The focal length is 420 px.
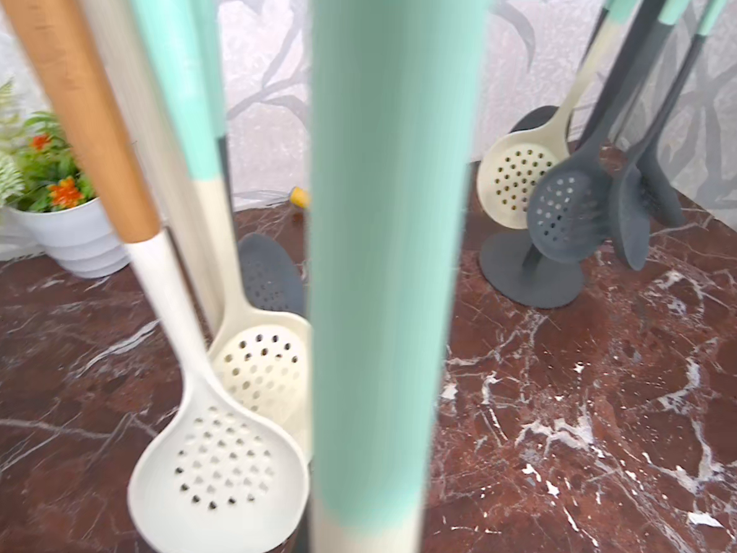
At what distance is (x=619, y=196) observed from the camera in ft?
1.370

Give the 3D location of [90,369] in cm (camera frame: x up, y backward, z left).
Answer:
(-9.5, -45.3, 30.6)

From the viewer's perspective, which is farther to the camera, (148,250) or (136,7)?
(148,250)

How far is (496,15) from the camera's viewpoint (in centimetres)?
63.8

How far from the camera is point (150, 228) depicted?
0.163m

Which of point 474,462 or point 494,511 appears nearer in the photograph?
point 494,511

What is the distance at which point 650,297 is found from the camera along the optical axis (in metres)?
0.568

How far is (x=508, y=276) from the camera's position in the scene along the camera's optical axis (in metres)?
0.572

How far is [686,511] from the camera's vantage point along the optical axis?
396 mm

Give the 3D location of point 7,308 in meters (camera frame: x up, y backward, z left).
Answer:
(-0.036, -0.499, 0.441)

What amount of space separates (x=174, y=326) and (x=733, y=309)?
2.232 ft

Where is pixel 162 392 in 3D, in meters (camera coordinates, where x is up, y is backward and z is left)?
(-0.115, -0.439, 0.219)

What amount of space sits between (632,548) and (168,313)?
422 mm

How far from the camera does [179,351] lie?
21.7cm

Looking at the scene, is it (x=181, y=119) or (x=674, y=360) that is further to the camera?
(x=674, y=360)

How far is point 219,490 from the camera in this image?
11.11 inches

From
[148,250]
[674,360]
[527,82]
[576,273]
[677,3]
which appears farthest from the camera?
[527,82]

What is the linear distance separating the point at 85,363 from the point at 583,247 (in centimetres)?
56.3

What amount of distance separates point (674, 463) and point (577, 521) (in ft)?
0.413

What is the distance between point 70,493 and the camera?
0.373 metres

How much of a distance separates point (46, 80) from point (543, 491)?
451mm

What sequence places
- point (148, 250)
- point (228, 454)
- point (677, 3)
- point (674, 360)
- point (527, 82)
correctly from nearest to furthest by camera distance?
point (148, 250), point (228, 454), point (677, 3), point (674, 360), point (527, 82)

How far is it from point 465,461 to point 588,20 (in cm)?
70.1
